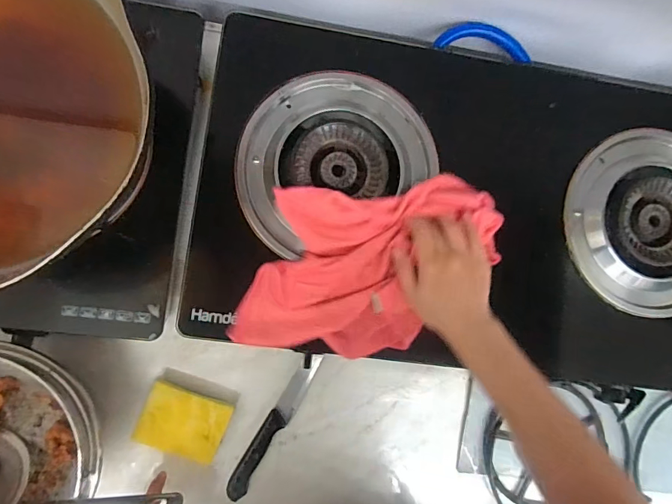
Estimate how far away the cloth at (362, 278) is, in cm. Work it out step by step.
Opposite edges: (252, 282), (500, 261)
True size: about 27.5 cm
Size in pixels = sqrt((500 - 252)^2 + (282 - 261)^2) = 249 px
Focal length: about 420 px
Depth = focal length * true size / size in pixels = 420 * 27.5 / 249 = 46.4 cm
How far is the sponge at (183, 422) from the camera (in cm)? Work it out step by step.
Opposite edges: (142, 408), (222, 437)
True size: about 10.6 cm
Size in pixels = sqrt((222 - 142)^2 + (437 - 408)^2) = 85 px
Depth = focal length * true size / size in pixels = 420 * 10.6 / 85 = 52.4 cm
